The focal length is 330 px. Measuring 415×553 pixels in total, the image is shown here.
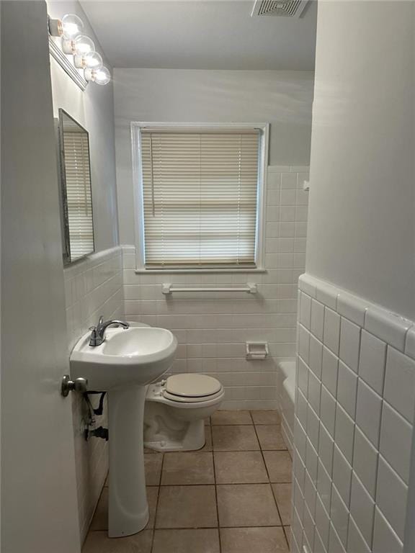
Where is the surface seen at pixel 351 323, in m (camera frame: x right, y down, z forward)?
(0.33, 0.11, 0.77)

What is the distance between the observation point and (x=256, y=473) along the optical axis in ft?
6.41

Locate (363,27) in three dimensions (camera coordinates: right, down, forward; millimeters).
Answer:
(341, -546, 726)

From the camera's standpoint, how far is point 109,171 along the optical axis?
220cm

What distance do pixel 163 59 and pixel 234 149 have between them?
72 centimetres

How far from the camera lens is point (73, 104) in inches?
59.1

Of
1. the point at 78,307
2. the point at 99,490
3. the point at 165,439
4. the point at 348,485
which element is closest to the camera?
the point at 348,485

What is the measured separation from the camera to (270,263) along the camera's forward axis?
2.49 metres

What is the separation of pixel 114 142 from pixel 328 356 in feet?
6.78

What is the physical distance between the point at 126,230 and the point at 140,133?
0.69 meters

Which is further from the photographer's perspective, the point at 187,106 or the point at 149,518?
the point at 187,106

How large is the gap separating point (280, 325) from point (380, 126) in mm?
2009

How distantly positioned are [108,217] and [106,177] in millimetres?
253

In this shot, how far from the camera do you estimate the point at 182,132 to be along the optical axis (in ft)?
7.74

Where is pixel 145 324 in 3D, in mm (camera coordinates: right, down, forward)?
(-445, 342, 2373)

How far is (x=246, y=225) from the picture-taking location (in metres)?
2.49

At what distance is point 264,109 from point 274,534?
2523 mm

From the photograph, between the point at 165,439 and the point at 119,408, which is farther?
the point at 165,439

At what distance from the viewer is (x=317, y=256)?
39.6 inches

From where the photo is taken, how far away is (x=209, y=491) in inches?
71.7

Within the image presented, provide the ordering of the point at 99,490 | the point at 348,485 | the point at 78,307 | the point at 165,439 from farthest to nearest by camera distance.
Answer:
the point at 165,439, the point at 99,490, the point at 78,307, the point at 348,485

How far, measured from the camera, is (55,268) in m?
0.91

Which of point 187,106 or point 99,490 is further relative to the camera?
point 187,106
